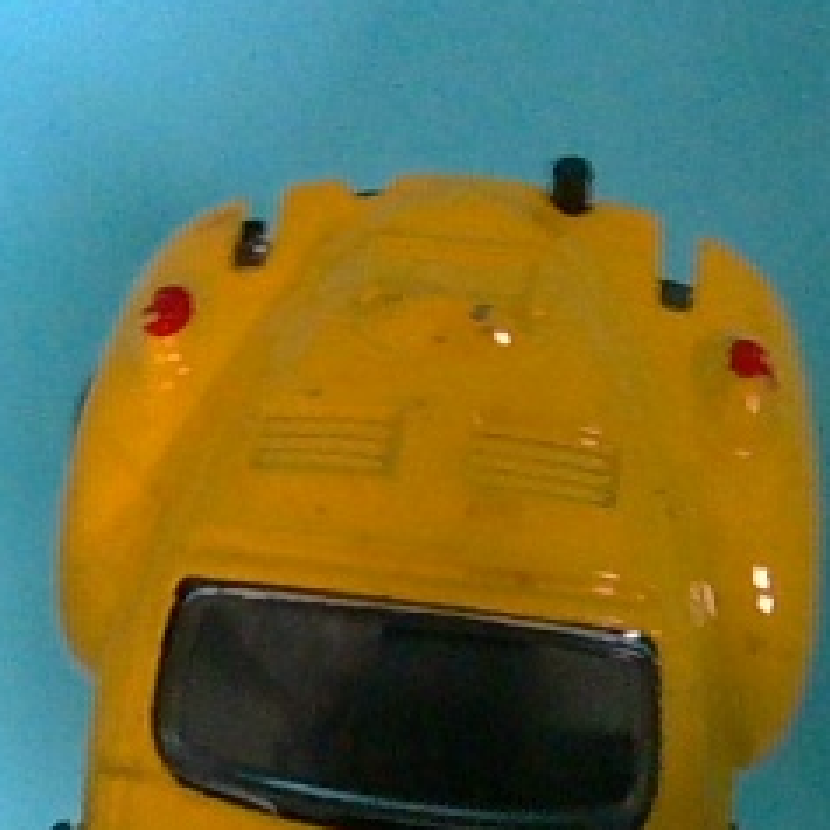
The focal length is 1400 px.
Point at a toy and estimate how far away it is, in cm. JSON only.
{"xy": [439, 509], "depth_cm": 7.5}
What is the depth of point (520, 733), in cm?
7.3
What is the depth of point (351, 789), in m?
0.073
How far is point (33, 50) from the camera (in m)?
0.167
